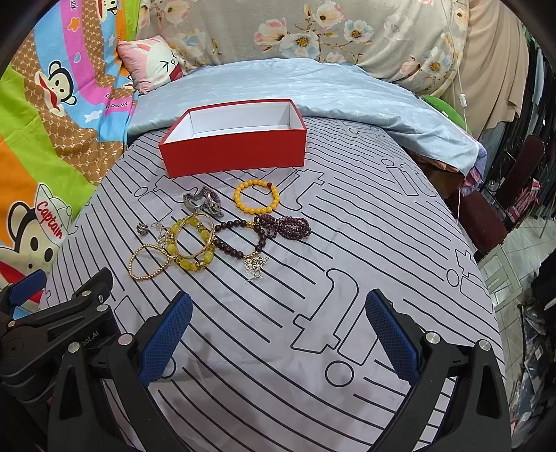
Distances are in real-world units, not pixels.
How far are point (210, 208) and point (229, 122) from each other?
26.5 cm

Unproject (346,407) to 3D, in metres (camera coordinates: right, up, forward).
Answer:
(0.057, -0.146, 0.131)

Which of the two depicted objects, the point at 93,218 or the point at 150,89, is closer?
the point at 93,218

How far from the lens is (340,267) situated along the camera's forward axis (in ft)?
0.727

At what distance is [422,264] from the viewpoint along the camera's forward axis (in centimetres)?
21.9

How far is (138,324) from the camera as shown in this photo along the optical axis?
0.175 metres

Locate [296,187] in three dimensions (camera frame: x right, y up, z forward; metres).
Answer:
(0.025, 0.066, 0.301)

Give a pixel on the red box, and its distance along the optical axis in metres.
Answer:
[236,153], 0.302 metres

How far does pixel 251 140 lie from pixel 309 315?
0.792 ft

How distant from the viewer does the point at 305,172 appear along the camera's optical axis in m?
0.321

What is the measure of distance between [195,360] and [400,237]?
0.880 ft

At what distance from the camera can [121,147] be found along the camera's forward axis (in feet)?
1.388

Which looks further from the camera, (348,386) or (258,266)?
(258,266)

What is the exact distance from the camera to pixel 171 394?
0.134 metres

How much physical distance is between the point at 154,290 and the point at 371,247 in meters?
0.250

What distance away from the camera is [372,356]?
16.0 centimetres

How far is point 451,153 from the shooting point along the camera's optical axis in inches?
18.32

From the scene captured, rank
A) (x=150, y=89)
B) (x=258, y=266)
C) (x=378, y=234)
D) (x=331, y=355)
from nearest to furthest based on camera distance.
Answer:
(x=331, y=355), (x=258, y=266), (x=378, y=234), (x=150, y=89)
